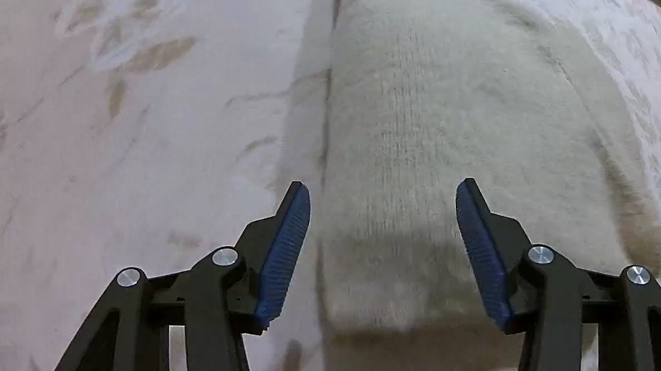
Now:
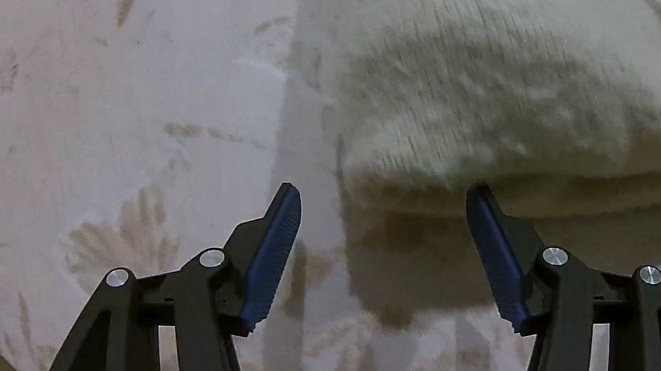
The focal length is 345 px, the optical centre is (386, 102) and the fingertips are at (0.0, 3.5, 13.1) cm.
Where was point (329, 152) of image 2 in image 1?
[310, 273]
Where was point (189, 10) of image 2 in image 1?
[182, 114]
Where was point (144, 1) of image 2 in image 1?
[136, 93]
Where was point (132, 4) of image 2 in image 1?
[124, 93]
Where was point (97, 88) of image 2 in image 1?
[92, 183]
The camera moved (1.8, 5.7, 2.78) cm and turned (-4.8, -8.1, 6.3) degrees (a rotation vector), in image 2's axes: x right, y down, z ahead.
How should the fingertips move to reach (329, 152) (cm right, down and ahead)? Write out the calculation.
Match in image 1: (310, 273)
Lens distortion: too large to triangulate
Estimated depth ≈ 14.9 cm
Right of the camera = (x - centre x) × depth / focal length = (329 - 386) × 14.9 / 345 = -2.5 cm
Down from the camera = (y - centre y) × depth / focal length = (152 - 102) × 14.9 / 345 = 2.2 cm
From the fingertips = (right, down, depth) - fingertips = (-2.5, 2.2, 14.9) - (0.0, 3.5, 13.1) = (-2.5, -1.3, 1.8) cm
Between the fingers? no
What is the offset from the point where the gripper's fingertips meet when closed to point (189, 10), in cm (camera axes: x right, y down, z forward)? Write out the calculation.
Match in image 1: (182, 114)
Lens distortion: too large to triangulate
Estimated depth ≈ 17.1 cm
Right of the camera ≈ -11.4 cm
Down from the camera ≈ -5.4 cm
From the fingertips = (right, down, depth) - fingertips = (-11.4, -5.4, 17.1) - (0.0, 3.5, 13.1) = (-11.4, -8.9, 4.0) cm
Between the fingers? no
